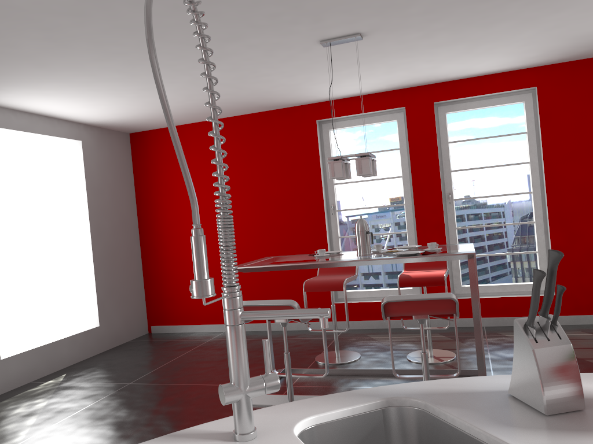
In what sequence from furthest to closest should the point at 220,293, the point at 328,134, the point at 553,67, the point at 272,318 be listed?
the point at 220,293, the point at 328,134, the point at 553,67, the point at 272,318

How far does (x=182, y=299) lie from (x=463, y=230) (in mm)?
3485

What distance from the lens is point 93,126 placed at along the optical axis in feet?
19.6

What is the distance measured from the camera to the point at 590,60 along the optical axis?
4.98m

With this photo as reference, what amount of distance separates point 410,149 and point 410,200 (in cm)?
57

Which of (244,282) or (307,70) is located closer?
(307,70)

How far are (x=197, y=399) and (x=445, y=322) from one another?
2.83 meters

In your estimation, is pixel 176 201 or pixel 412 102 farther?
pixel 176 201

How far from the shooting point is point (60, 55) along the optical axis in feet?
11.8

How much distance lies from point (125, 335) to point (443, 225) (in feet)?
12.9

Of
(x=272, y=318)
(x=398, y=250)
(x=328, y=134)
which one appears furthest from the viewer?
(x=328, y=134)

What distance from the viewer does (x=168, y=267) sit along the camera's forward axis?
6.53 metres

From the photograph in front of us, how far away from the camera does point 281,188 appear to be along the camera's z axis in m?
6.02

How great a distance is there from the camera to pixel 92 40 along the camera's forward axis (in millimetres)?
3365

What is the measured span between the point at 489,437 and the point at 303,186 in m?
5.05

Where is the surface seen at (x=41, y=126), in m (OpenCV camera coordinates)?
(-2.60, -0.98, 5.24)

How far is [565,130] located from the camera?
5.07 metres

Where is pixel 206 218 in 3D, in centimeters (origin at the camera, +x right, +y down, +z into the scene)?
(-111, -4, 633)

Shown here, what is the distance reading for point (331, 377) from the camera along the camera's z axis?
415 centimetres

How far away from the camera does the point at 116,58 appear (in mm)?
3747

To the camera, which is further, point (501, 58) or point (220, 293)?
point (220, 293)

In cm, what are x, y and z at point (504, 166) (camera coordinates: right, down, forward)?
(217, -58, 537)

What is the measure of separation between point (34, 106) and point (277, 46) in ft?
8.45
